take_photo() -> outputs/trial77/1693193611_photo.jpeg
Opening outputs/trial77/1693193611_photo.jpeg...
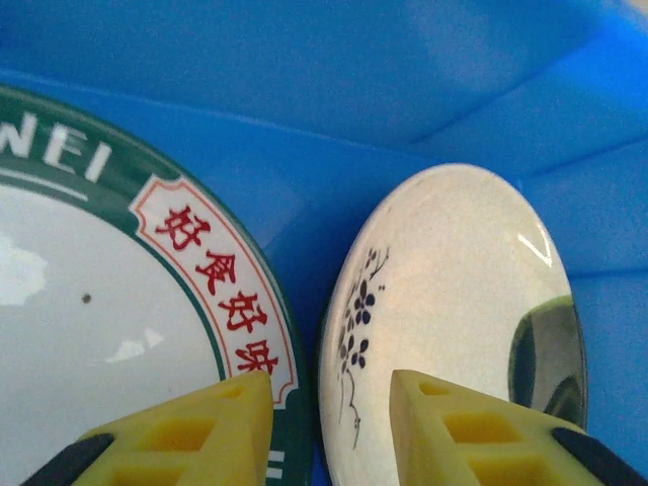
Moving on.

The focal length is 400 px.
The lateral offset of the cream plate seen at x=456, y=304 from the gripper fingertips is 5 cm right.
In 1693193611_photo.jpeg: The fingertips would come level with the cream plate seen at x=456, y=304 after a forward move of 7 cm.
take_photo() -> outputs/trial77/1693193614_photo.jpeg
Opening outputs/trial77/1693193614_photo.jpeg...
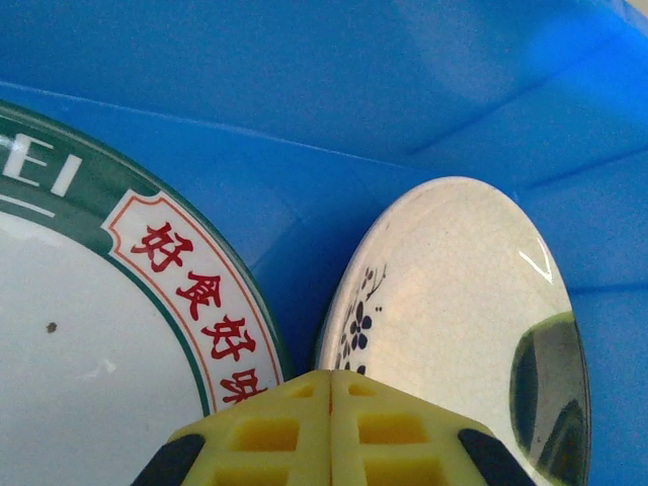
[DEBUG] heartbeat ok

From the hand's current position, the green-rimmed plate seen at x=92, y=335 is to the left.
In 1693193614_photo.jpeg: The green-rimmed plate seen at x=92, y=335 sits 10 cm from the camera.
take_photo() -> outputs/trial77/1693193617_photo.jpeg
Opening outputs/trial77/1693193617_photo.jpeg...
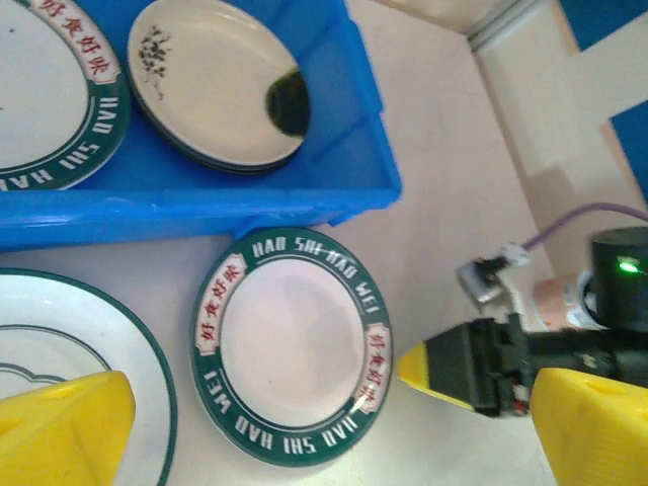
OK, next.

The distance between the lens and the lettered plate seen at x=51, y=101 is 26 cm.
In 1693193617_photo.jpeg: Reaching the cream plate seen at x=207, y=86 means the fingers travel 10 cm left, 5 cm up and 28 cm forward.
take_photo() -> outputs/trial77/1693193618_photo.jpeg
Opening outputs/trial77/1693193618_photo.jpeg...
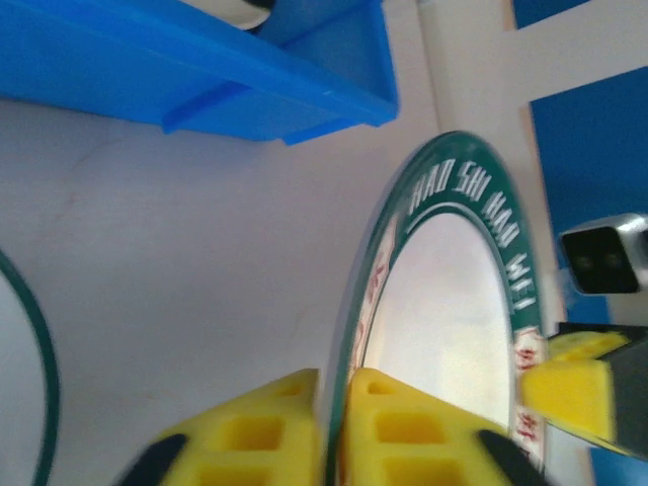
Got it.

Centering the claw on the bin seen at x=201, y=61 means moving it 4 cm left and 7 cm up.
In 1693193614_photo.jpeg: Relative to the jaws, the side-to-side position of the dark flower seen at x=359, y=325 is 1 cm right.
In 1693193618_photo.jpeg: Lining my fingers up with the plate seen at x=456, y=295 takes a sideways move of 5 cm right.
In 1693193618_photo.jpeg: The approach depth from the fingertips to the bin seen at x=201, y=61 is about 7 cm.
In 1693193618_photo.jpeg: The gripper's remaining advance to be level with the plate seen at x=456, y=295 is 8 cm.
